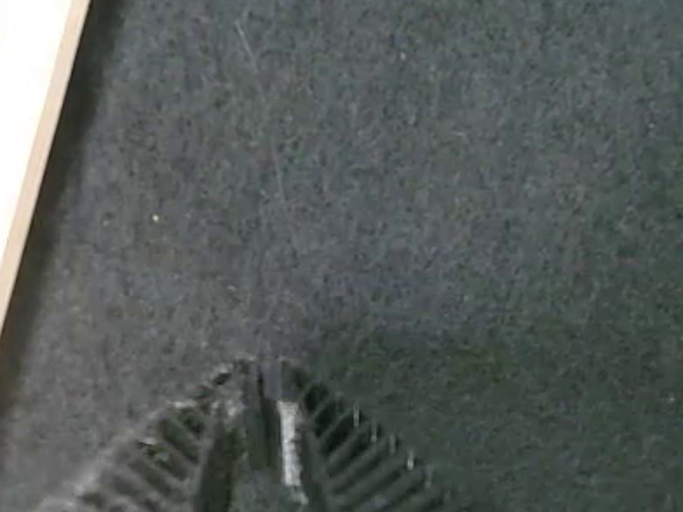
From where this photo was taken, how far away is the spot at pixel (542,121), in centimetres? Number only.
13.7
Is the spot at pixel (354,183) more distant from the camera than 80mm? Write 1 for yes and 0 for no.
1
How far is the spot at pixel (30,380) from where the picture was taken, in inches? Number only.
5.3
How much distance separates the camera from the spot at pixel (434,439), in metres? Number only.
0.140
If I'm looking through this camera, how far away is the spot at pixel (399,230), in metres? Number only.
0.137
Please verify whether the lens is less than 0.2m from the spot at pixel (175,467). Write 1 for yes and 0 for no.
1
